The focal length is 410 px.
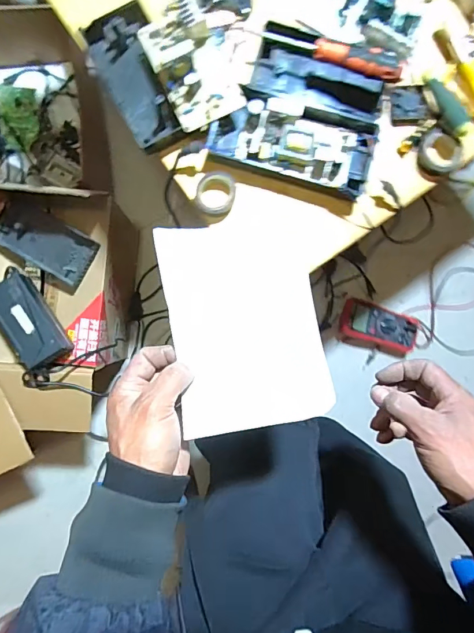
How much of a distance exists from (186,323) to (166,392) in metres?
0.07

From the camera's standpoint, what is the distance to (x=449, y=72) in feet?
1.56

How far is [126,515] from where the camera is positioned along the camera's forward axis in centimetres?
29.9

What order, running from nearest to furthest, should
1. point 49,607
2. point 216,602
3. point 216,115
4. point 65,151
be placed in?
1. point 49,607
2. point 216,602
3. point 216,115
4. point 65,151

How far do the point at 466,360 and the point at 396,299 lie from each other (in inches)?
9.11

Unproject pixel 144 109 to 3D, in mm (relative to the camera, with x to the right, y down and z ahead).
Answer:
(-105, -237, 467)

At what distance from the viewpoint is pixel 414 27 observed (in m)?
0.47

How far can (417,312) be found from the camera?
3.422 ft

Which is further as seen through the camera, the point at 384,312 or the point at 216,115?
the point at 384,312

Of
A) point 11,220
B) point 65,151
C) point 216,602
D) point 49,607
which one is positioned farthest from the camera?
point 65,151

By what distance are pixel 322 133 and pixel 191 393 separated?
0.32 metres

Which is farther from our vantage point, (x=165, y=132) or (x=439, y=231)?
(x=439, y=231)

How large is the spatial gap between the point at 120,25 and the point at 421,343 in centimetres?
88.7

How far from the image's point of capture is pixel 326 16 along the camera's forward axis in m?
0.47

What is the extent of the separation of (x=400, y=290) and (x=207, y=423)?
0.84 meters

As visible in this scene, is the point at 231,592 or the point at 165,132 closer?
the point at 231,592

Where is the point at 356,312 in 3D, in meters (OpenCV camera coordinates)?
(0.285, -0.009, 0.973)

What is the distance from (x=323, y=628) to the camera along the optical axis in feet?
1.39

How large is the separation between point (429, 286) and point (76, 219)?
0.83 metres

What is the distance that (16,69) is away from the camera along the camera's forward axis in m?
0.98

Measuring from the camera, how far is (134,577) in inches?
11.71

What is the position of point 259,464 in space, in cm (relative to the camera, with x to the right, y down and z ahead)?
(2.9, 18.6, 51.5)

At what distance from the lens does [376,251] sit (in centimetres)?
106.5
